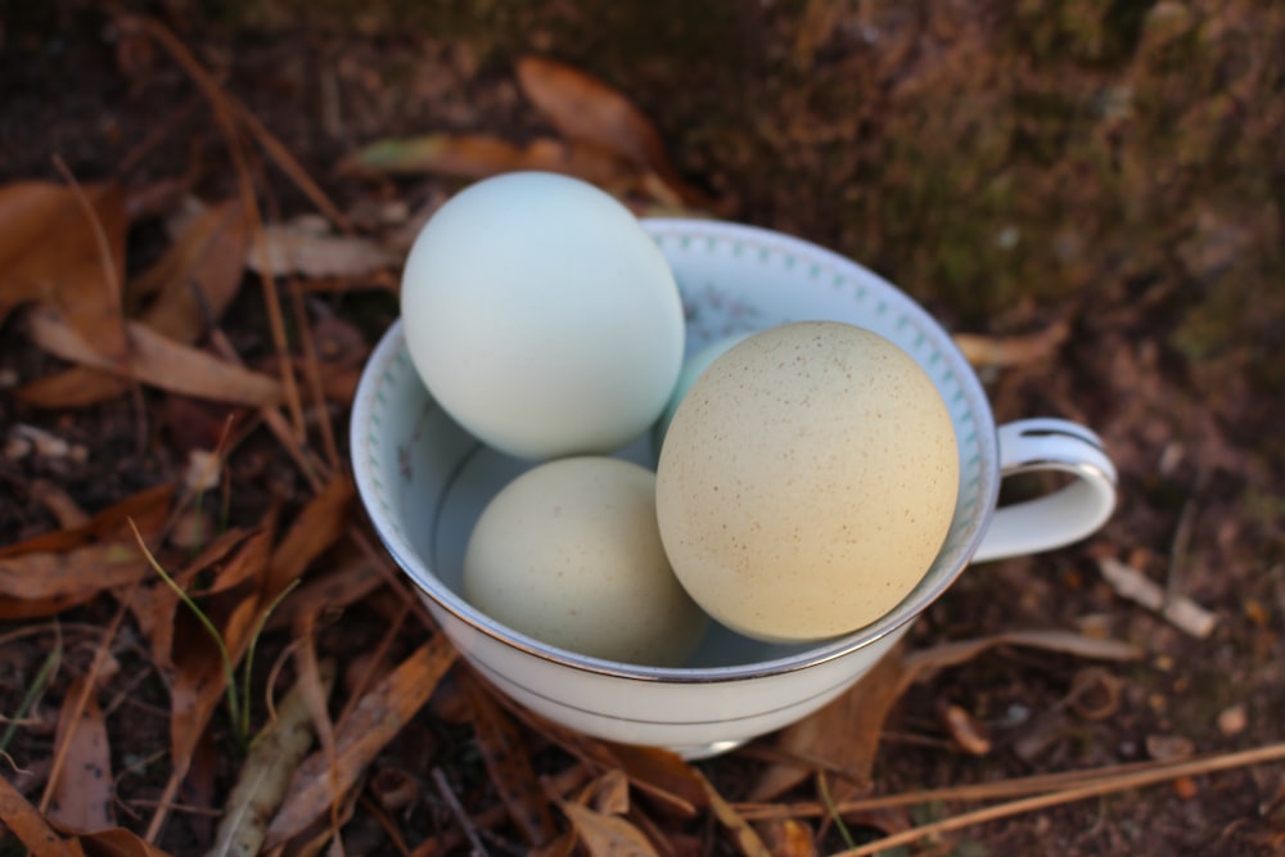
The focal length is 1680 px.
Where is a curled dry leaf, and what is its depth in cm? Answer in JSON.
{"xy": [495, 158], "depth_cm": 33.6}
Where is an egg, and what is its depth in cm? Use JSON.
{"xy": [806, 481], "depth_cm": 22.0}
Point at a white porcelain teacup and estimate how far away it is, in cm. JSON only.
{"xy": [726, 667], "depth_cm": 23.6}
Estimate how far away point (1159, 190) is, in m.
0.32
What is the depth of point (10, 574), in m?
0.27
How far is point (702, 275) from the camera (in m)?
0.28
